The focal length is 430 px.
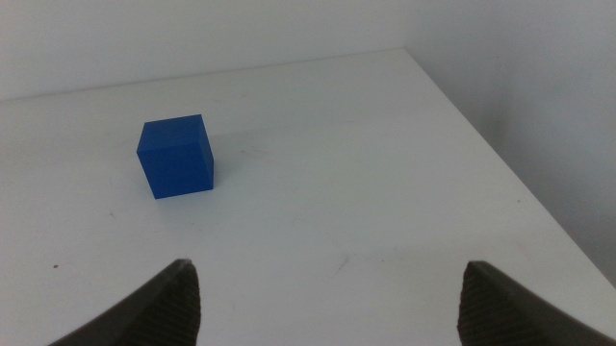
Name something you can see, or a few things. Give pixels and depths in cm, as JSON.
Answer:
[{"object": "blue cube", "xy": [177, 157], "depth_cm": 36.3}]

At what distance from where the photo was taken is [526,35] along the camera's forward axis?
55.5 centimetres

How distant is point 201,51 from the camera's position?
60.1cm

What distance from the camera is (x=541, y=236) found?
1.009 ft

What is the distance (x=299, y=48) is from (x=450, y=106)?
0.24 m

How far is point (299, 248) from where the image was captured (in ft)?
1.05

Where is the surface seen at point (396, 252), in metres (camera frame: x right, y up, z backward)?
(0.067, -0.055, -0.309)

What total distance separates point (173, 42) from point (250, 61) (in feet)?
0.35

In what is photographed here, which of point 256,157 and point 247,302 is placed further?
point 256,157

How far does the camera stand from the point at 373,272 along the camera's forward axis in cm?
29.6

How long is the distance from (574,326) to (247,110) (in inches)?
18.08

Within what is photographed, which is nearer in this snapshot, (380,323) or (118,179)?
(380,323)

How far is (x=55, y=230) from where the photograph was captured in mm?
364

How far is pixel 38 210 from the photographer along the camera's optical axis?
1.273 feet

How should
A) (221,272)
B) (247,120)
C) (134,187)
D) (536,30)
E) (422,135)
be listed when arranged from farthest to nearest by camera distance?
(536,30), (247,120), (422,135), (134,187), (221,272)

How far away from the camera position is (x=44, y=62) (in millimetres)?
590

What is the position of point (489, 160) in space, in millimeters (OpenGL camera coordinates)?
(166, 13, -386)

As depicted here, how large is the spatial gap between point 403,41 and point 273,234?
1.346ft
